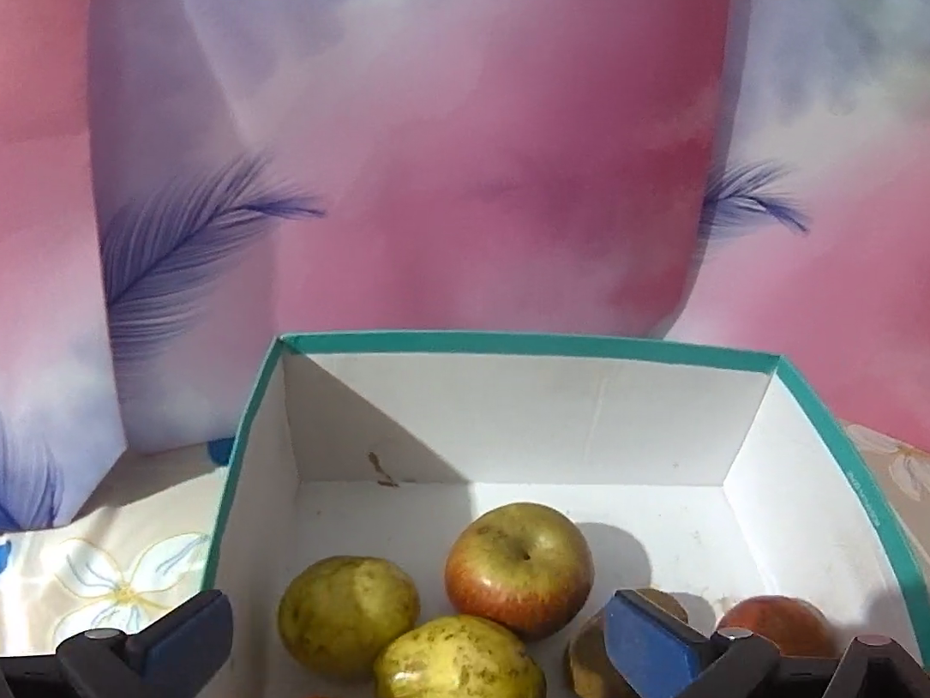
Question: Length of the straight line joining the teal cardboard box @ (881, 522) and the red-and-green apple @ (519, 568)? Tell me briefly.
Answer: approx 17.3 cm

Question: What would you say the width of the yellow-green pear is? Tell me briefly.
Answer: It's about 5.9 cm across.

Question: camera to the brownish fruit distance pls
Tell me briefly.
Answer: 26.1 cm.

Question: How far do you reckon the brownish fruit @ (589, 660) is from the yellow-green pear @ (346, 614)? Tell me briefly.
Answer: Roughly 10.7 cm.

